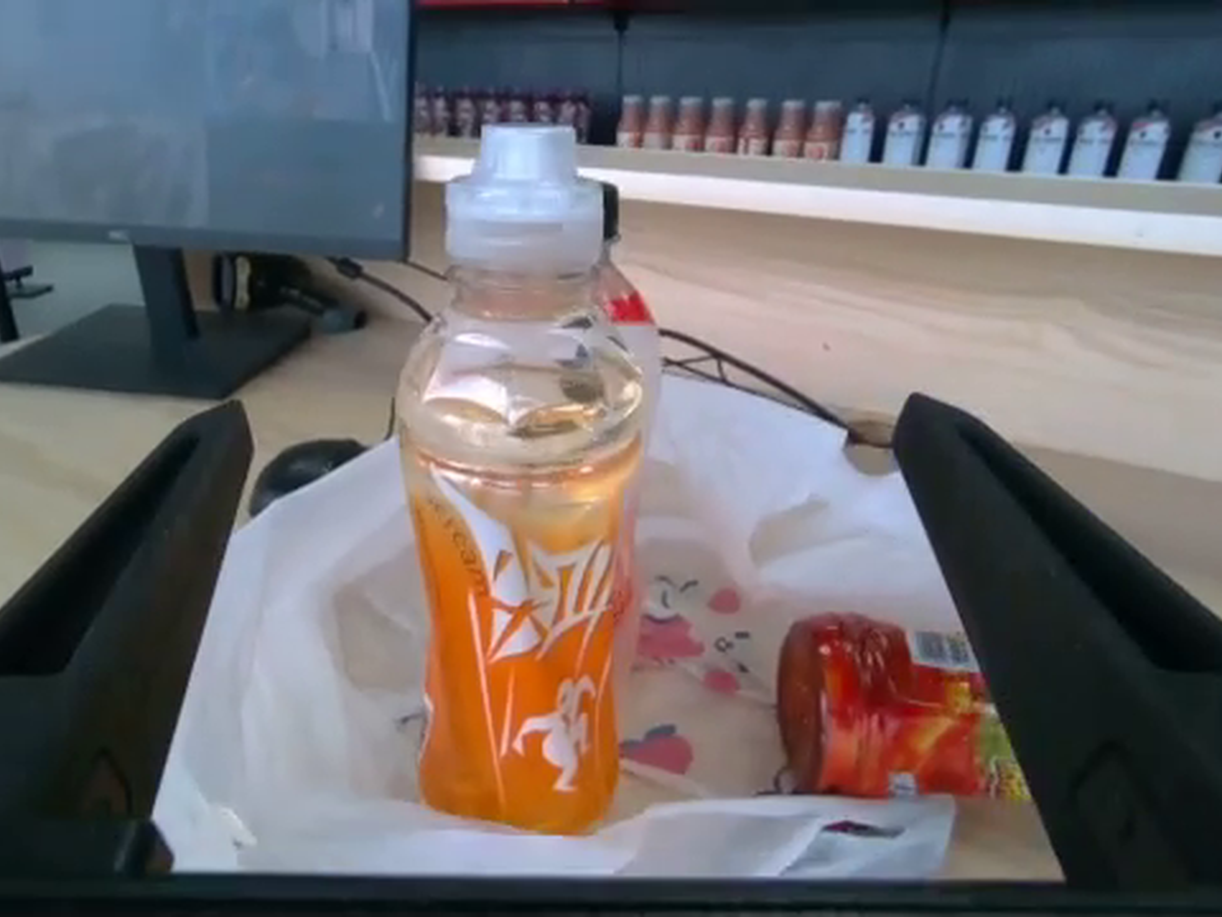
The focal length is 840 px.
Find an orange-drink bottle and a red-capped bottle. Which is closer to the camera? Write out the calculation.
Orange-drink bottle: at (523, 587), depth ≈ 23.4 cm
Red-capped bottle: at (884, 699), depth ≈ 29.6 cm
Depths: 23.4 < 29.6
Closer: orange-drink bottle
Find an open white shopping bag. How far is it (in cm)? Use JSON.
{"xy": [319, 661], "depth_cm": 37.8}
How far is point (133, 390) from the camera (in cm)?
69.9
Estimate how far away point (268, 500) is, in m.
0.518
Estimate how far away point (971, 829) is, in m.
0.318
